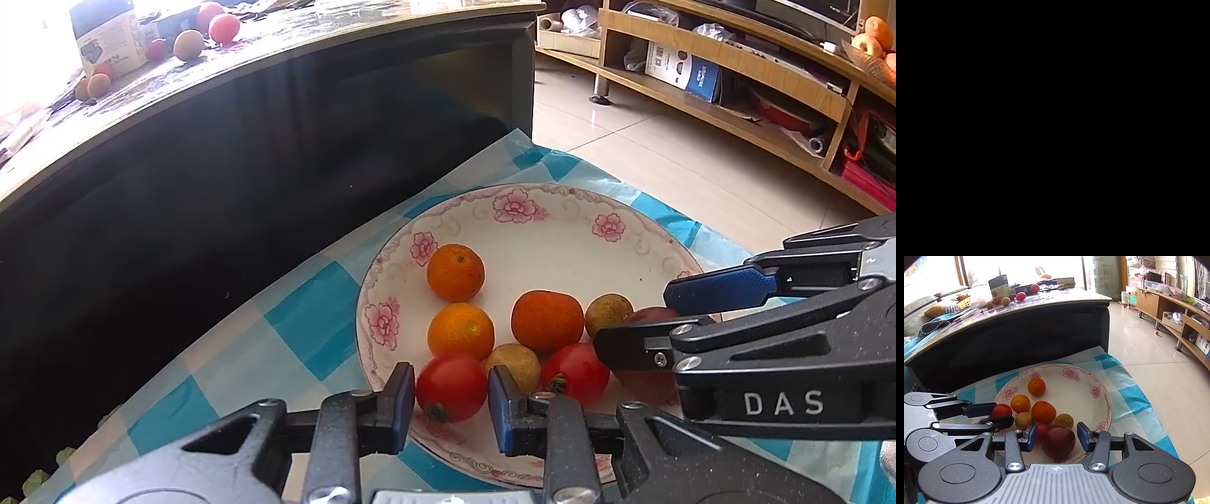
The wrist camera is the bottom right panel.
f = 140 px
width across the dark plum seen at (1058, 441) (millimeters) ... 38
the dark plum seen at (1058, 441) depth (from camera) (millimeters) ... 147
